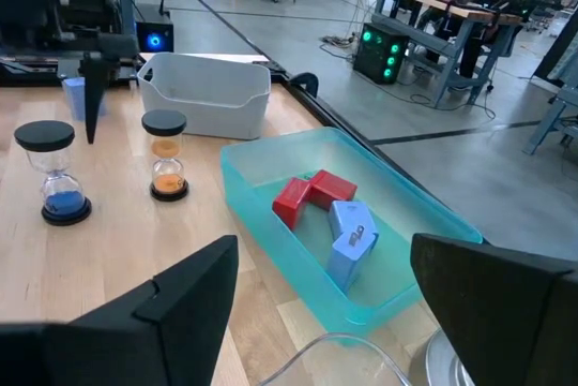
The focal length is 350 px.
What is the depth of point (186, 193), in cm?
43.4
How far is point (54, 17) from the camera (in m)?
0.287
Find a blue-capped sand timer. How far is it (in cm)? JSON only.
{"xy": [44, 137], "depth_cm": 31.3}
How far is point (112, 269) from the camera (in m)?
0.330
